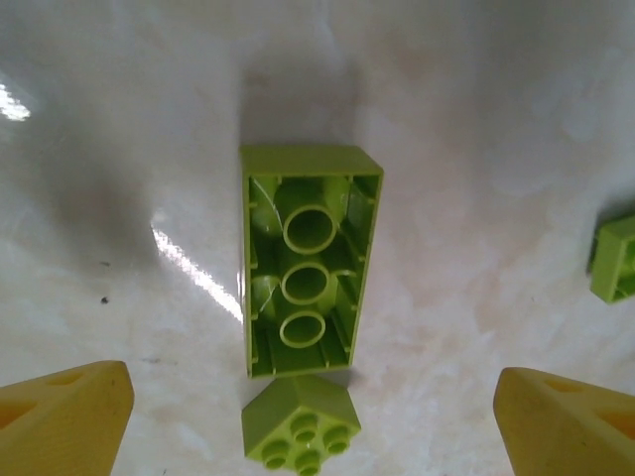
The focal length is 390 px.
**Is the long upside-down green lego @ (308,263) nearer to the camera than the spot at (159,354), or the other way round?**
long upside-down green lego @ (308,263)

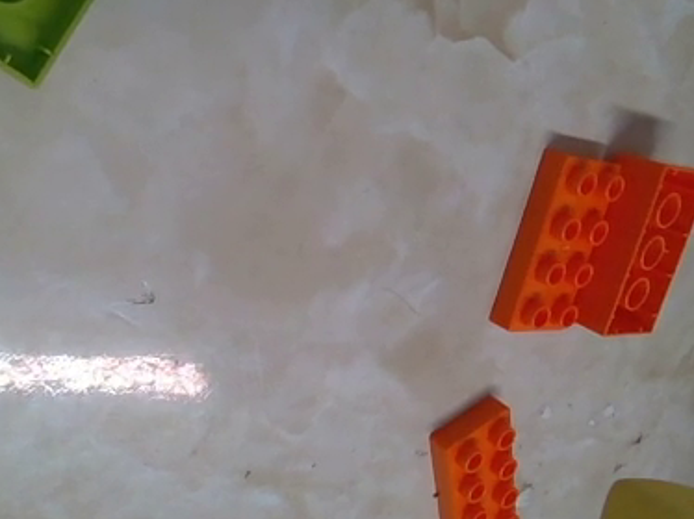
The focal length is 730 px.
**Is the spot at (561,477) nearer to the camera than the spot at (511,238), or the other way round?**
spot at (511,238)

